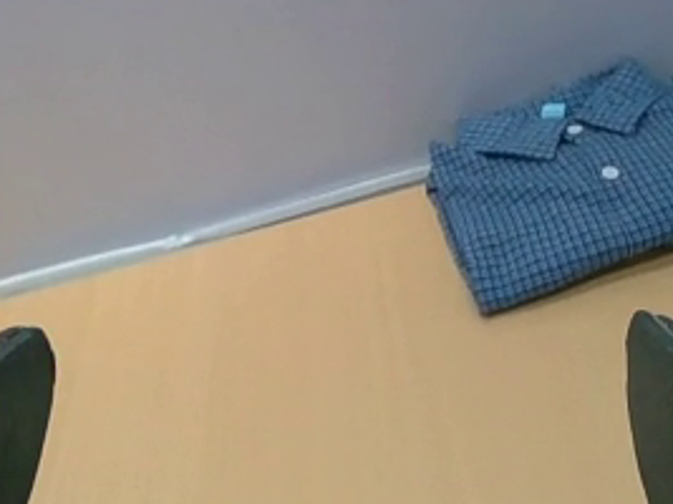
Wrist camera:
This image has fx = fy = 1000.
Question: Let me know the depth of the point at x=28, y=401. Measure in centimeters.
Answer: About 14.4 centimeters from the camera.

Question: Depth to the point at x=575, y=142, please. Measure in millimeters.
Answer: 773 millimeters or so.

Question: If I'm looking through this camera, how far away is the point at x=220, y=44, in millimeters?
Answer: Looks like 833 millimeters.

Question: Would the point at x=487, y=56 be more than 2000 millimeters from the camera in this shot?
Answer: Nope.

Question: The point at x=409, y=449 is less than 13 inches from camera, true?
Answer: Nope.

